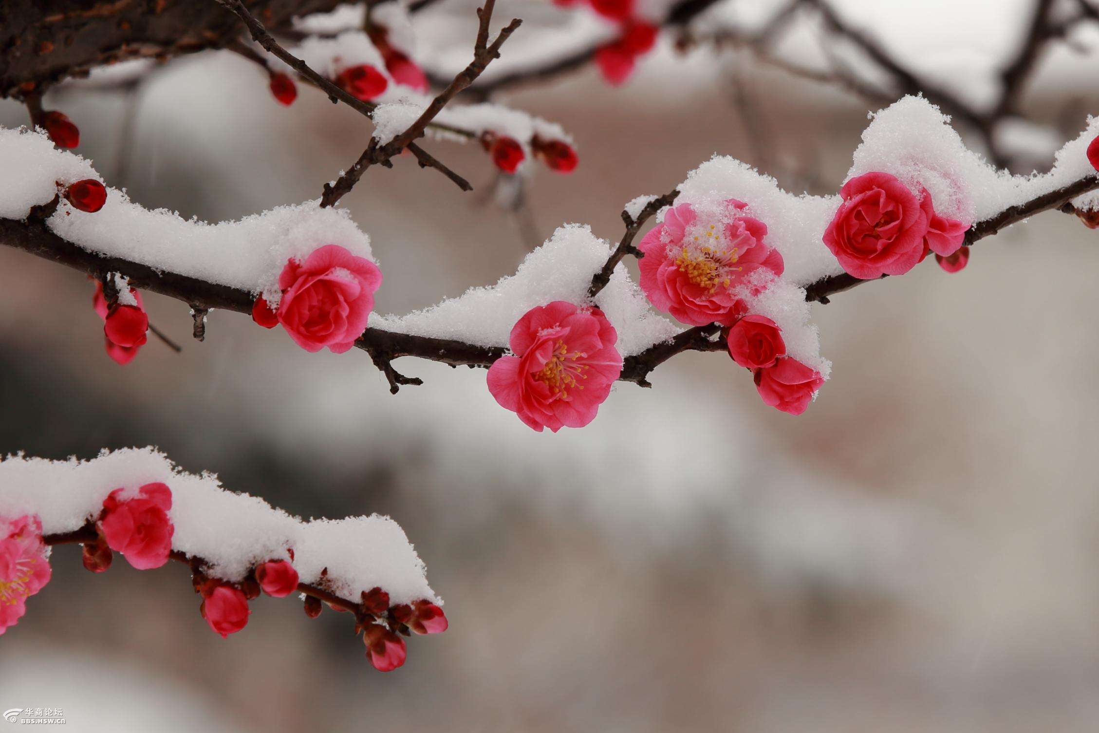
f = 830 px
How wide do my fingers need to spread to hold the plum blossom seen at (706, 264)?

1.0 in wide.

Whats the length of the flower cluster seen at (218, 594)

I make the flower cluster seen at (218, 594) about 3.5 in.

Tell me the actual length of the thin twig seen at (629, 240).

I'd guess 0.9 in.

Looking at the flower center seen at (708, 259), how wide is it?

My estimate is 0.4 in.

